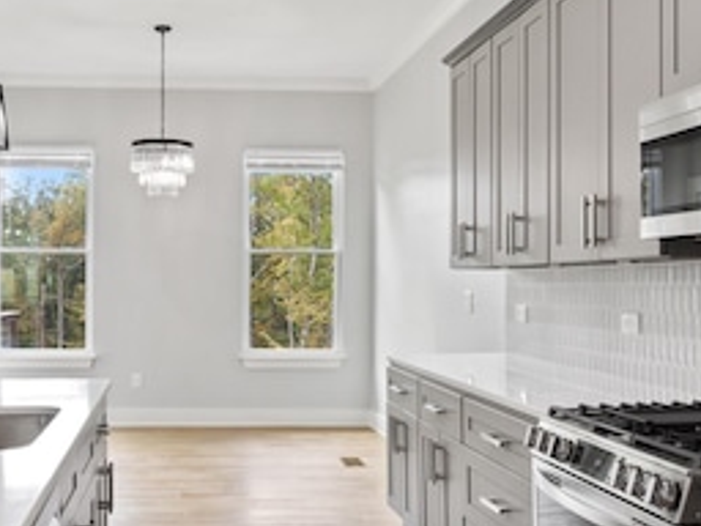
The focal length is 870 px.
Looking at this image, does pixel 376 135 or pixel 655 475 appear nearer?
pixel 655 475

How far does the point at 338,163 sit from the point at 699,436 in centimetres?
561

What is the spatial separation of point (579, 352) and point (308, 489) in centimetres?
216

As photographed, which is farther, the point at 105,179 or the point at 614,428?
the point at 105,179

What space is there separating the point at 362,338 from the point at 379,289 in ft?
1.59

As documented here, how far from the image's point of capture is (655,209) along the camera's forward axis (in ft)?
8.81

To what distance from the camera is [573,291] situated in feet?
13.1

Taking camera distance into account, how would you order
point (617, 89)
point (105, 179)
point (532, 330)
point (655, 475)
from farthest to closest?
point (105, 179)
point (532, 330)
point (617, 89)
point (655, 475)

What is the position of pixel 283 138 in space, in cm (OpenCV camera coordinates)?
(-61, -108, 752)

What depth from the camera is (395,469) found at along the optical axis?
4513 mm

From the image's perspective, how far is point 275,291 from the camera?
24.7ft

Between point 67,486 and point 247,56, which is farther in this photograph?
point 247,56

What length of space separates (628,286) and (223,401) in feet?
14.9

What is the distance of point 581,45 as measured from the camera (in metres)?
3.22

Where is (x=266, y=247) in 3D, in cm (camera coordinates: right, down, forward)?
(-75, -13, 751)

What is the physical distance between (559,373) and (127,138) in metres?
4.64

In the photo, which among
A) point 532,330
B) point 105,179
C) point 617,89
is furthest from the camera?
point 105,179

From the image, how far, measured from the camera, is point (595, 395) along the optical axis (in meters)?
3.26

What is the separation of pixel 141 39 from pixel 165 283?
219cm

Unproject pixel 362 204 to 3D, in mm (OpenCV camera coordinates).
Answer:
(66, -513, 7650)

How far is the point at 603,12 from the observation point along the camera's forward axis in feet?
10.1

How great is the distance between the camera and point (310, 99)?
7577mm

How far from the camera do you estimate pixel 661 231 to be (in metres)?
2.62
